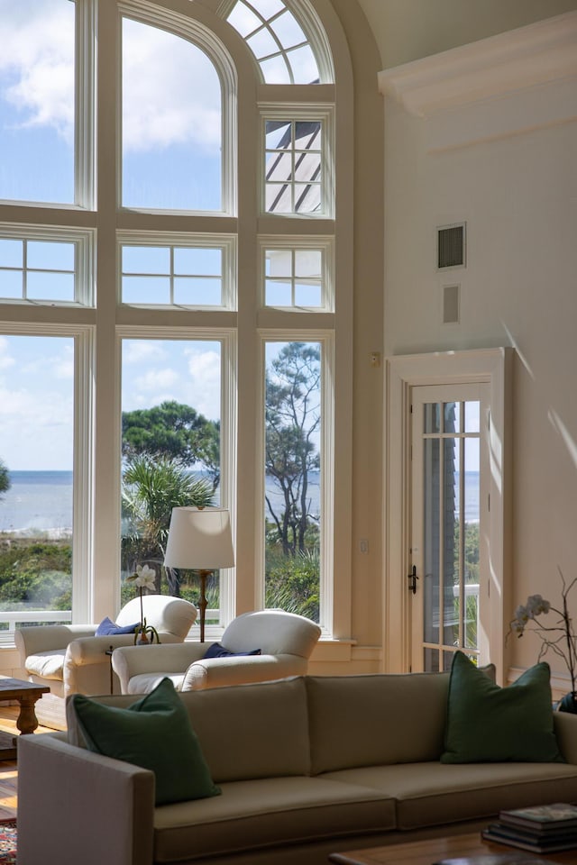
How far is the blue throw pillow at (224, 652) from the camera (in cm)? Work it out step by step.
Opposite edges: (204, 654), (261, 650)
Real span: about 33.7 cm
Span in pixels = sqrt((261 - 204)^2 + (654 - 650)^2) = 57 px
Focal length: about 1090 px
Depth = focal length * real span / span in pixels = 1090 * 33.7 / 57 = 644.4 cm
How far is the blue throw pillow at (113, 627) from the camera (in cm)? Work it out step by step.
Opposite edges: (97, 627), (139, 625)
Real span: about 27.1 cm
Span in pixels = sqrt((139 - 97)^2 + (627 - 625)^2) = 42 px
Depth = focal length * real span / span in pixels = 1090 * 27.1 / 42 = 703.3 cm
